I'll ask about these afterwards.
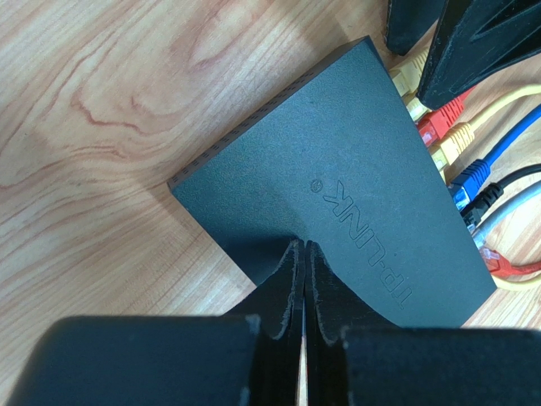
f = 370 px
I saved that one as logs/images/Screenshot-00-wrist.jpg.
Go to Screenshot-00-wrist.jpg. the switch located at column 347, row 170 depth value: 0.153m
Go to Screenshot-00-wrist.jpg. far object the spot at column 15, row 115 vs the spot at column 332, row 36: the spot at column 332, row 36
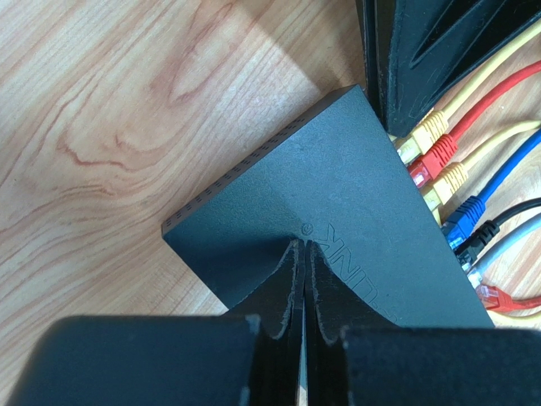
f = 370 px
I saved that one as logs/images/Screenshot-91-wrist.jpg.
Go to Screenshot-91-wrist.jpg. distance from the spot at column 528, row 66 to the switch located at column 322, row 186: 0.153m
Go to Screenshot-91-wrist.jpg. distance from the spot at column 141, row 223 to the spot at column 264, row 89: 0.078m
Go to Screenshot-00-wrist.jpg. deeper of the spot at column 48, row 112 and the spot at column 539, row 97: the spot at column 539, row 97
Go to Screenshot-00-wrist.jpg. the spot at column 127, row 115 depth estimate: 0.147m
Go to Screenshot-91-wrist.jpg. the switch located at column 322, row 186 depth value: 0.152m
